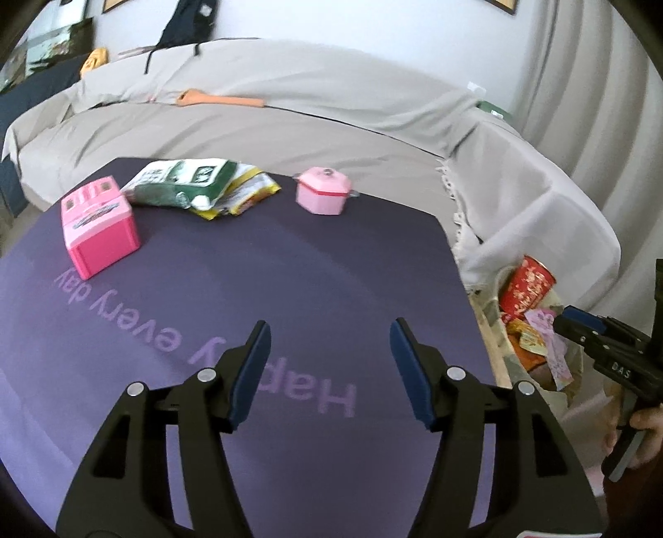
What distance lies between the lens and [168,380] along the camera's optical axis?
0.414 feet

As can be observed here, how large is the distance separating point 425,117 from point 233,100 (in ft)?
2.243

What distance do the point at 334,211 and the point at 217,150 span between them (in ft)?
1.100

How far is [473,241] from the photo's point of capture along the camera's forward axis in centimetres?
40.5

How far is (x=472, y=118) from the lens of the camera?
1.986 ft

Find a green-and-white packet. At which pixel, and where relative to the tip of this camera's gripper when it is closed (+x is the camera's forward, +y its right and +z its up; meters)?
(182, 186), offset (0.092, -0.151, 0.115)

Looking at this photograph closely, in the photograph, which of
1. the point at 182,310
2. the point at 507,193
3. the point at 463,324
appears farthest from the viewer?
the point at 507,193

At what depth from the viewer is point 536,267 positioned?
0.832 ft

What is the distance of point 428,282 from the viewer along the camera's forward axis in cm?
24.8

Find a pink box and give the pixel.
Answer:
(99, 225)

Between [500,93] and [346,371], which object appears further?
[500,93]

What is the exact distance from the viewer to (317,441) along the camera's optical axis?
12.4 centimetres

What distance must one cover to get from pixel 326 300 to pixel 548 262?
1.261ft

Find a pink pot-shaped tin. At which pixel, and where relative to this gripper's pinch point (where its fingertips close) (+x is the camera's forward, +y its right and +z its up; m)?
(325, 195), offset (0.152, -0.003, 0.113)

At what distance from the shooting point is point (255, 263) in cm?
21.8

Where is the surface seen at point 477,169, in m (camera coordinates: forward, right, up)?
(0.516, 0.365, 0.232)

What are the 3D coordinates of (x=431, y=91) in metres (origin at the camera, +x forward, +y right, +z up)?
(0.666, 0.350, 0.589)

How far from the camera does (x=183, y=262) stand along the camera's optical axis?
19.9 cm

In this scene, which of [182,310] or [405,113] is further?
[405,113]
